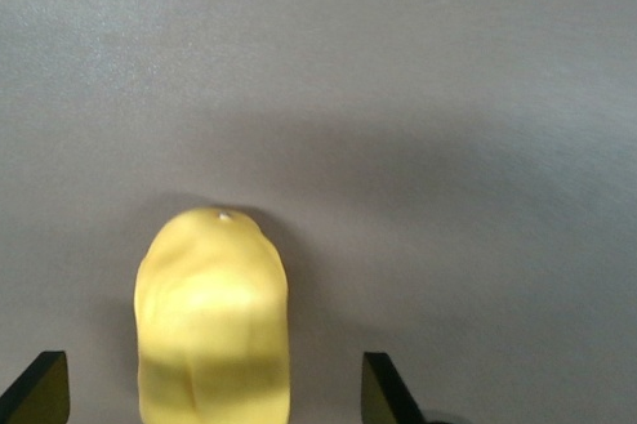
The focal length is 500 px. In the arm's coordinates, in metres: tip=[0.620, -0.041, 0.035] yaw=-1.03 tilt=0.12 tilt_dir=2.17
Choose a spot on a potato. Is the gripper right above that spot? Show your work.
Potato: pixel (210, 286)
Where the gripper would land: (216, 385)
Error right in the image: about 0.001 m
Error up in the image: about 0.034 m
Image right, in the arm's axes = (cos(yaw), sin(yaw)) = (cos(-1.03), sin(-1.03)) = (0.515, -0.857)
Image up, in the arm's axes = (-sin(yaw), cos(yaw)) = (0.857, 0.515)
Move = error right * image right + error up * image up = 0.001 * (0.515, -0.857) + 0.034 * (0.857, 0.515) = (0.030, 0.017) m
Target = tip + move = (0.620, -0.041) + (0.030, 0.017) = (0.650, -0.024) m
Length of the move = sqrt(0.030^2 + 0.017^2) = 0.034 m
Lined up (within 0.02 m)? 0.034 >= 0.02, so no
